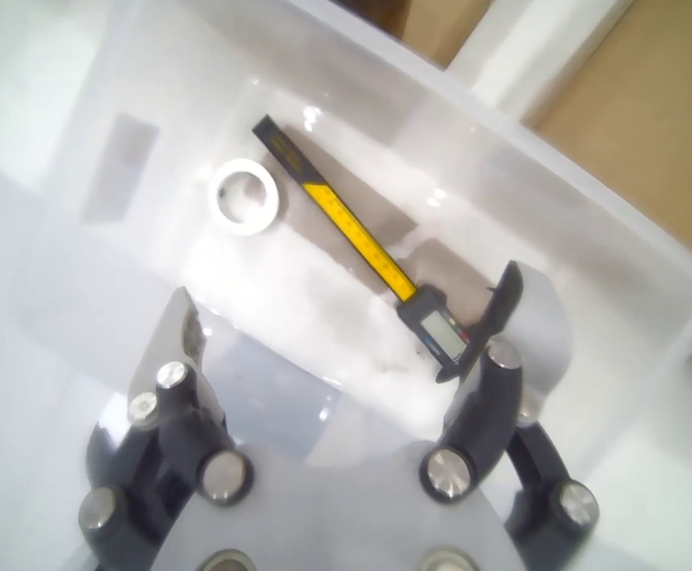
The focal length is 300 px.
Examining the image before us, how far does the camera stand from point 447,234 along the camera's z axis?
0.22 m

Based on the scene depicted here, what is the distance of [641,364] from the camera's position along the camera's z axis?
0.24 metres

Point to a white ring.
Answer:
[245,197]

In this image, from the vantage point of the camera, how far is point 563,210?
0.451 ft

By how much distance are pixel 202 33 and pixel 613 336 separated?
1.160 ft

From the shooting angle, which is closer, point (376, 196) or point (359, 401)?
point (376, 196)

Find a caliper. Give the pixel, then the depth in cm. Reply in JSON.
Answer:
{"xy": [352, 225], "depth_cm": 20.9}

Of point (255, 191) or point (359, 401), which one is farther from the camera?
point (359, 401)

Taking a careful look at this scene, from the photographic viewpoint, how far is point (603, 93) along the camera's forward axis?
0.20 metres

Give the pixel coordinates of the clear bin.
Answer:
(573,176)

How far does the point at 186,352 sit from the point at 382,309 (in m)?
0.16

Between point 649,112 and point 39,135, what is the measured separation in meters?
0.47

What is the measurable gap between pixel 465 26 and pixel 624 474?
0.40 m

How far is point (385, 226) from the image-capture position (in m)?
0.22

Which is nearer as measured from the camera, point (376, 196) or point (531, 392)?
point (531, 392)

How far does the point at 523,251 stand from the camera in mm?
220

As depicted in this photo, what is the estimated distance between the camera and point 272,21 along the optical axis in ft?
0.42

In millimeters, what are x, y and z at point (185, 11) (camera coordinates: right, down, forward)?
(-75, -128, 126)

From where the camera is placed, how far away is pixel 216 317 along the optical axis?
9.20 inches

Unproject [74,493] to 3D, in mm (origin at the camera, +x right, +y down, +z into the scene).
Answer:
(-282, 217, 288)
